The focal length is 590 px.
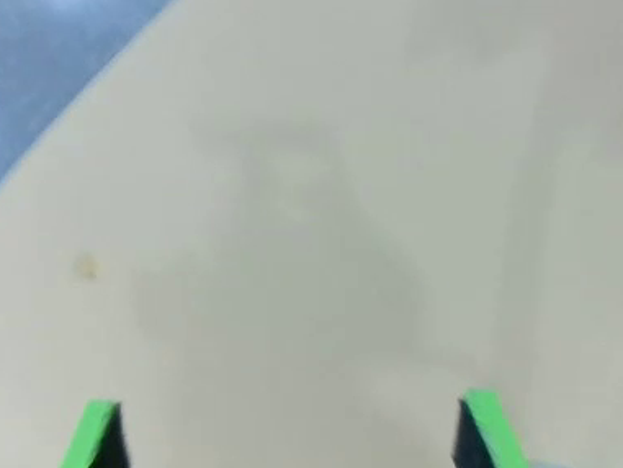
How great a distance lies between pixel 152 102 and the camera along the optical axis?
15.06 inches

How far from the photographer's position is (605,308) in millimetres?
298

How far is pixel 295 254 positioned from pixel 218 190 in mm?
63

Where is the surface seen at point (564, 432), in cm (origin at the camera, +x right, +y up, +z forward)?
(13.8, -10.6, 28.9)

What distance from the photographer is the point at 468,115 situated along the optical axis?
0.336 m

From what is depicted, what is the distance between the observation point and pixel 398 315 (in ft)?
1.054

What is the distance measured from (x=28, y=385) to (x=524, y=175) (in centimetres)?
34.1

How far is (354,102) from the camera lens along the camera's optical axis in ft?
1.155

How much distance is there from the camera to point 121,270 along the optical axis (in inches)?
14.24

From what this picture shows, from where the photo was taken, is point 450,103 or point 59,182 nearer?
point 450,103

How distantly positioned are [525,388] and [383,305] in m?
0.091

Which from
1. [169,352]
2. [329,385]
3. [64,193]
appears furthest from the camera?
[64,193]

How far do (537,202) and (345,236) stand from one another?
11.1 centimetres

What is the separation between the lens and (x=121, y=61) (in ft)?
1.299

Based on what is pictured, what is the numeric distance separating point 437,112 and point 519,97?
0.165 feet

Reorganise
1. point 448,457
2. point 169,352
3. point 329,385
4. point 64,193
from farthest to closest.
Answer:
point 64,193, point 169,352, point 329,385, point 448,457

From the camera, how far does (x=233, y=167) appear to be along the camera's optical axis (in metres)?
0.359

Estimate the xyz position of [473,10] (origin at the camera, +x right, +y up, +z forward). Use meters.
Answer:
(0.103, 0.141, 0.348)

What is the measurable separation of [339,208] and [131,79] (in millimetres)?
176

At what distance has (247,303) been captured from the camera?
0.341 m

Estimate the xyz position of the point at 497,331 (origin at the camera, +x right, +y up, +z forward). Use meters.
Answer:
(0.101, -0.052, 0.308)

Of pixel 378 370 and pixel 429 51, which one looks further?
pixel 429 51

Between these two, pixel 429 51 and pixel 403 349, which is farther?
pixel 429 51
